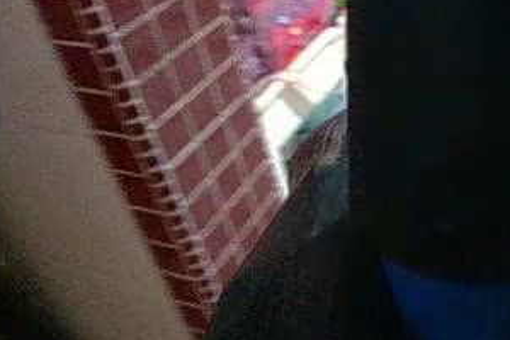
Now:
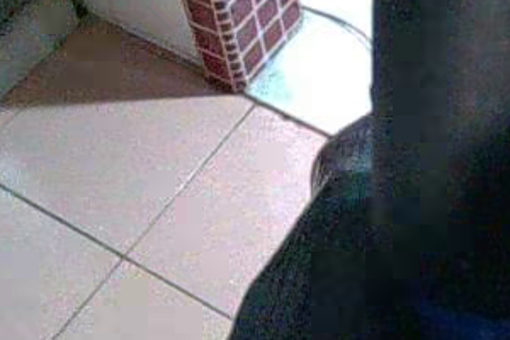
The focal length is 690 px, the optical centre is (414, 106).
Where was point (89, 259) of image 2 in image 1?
out of view
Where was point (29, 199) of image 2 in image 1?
out of view
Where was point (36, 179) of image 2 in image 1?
out of view
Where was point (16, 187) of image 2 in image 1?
out of view
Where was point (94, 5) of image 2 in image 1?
out of view
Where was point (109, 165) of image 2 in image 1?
out of view
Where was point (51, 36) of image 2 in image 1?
out of view
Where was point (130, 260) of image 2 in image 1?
out of view
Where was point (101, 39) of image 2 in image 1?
out of view
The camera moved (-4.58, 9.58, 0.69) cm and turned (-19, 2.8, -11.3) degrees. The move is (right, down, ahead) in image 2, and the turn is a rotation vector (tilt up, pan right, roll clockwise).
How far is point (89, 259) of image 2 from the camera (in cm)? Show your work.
Same point in image 1: out of view, so can't triangulate
Depth by eye ≈ 85.6 cm
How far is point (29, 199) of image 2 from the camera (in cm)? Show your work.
Same point in image 1: out of view, so can't triangulate
Depth by eye ≈ 90.1 cm
